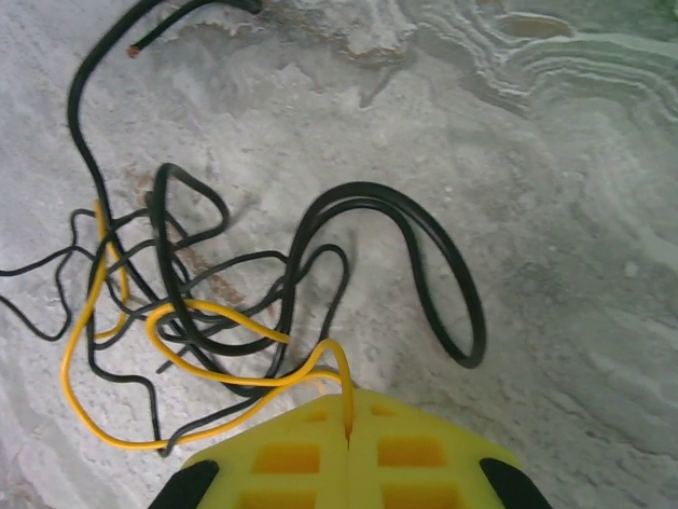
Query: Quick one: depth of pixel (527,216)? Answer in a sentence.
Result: The depth is 3.6 inches.
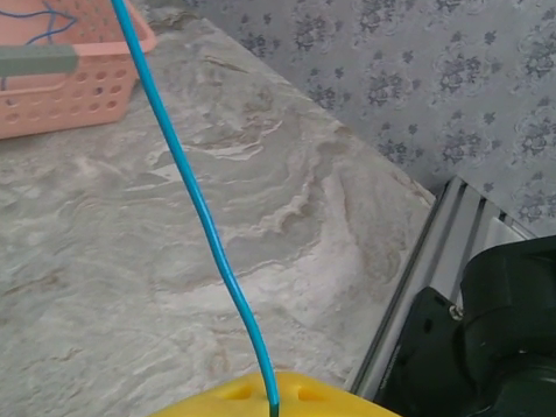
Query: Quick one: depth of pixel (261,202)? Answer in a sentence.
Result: The depth is 15.5 inches.
